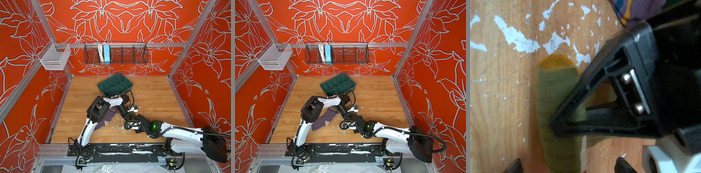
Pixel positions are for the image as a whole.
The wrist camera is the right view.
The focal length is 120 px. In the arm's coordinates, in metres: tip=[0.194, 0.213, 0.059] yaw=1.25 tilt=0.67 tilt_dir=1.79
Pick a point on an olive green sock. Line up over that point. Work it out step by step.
Olive green sock: pixel (558, 106)
Where the gripper would land: (562, 157)
Offset right in the image ≈ -0.003 m
Offset up in the image ≈ 0.041 m
Image right, in the arm's axes = (cos(yaw), sin(yaw)) = (cos(1.25), sin(1.25)) = (0.315, 0.949)
Image up, in the arm's axes = (-sin(yaw), cos(yaw)) = (-0.949, 0.315)
Move = offset right × image right + offset up × image up = -0.003 × (0.315, 0.949) + 0.041 × (-0.949, 0.315) = (-0.040, 0.010) m
Target = tip + move = (0.194, 0.213) + (-0.040, 0.010) = (0.154, 0.223) m
Length of the move = √((-0.040)² + 0.010²) = 0.041 m
Lined up to begin with (within 0.02 m)? 0.041 ≥ 0.02, so no
